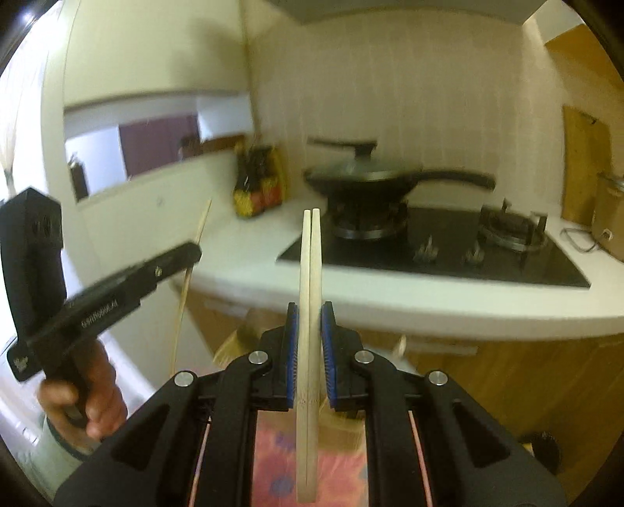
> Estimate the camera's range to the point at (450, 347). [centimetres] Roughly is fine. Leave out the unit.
34
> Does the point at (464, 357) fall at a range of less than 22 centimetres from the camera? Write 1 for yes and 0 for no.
0
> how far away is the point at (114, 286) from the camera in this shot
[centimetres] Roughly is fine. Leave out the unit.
10
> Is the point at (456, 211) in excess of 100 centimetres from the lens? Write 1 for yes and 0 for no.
0
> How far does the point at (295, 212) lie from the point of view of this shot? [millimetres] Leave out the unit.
836
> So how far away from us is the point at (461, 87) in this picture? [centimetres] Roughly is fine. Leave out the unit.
54
